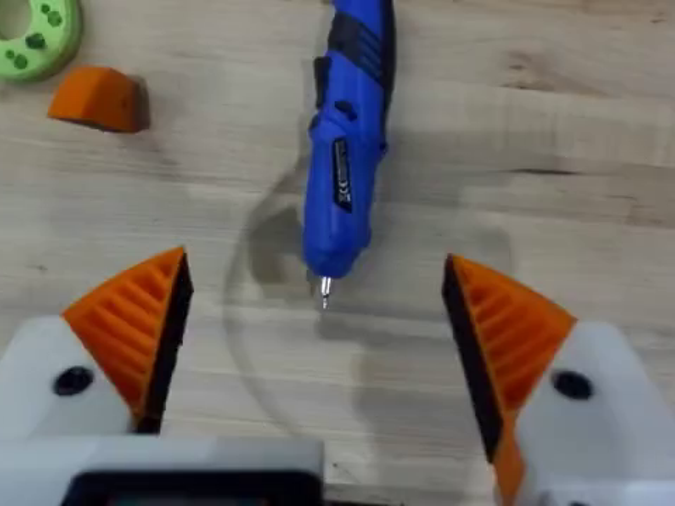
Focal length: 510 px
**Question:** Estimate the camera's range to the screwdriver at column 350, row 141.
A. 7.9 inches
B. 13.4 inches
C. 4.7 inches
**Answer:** B

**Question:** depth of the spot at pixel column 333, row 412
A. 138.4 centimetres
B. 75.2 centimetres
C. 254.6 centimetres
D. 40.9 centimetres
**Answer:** D

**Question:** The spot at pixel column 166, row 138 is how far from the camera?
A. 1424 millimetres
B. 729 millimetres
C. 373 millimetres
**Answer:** C

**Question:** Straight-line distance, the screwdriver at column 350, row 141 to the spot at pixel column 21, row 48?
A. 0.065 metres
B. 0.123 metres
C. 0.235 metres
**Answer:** C

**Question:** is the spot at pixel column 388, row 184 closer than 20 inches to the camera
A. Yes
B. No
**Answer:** A

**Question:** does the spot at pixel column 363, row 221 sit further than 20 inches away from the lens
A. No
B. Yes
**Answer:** A

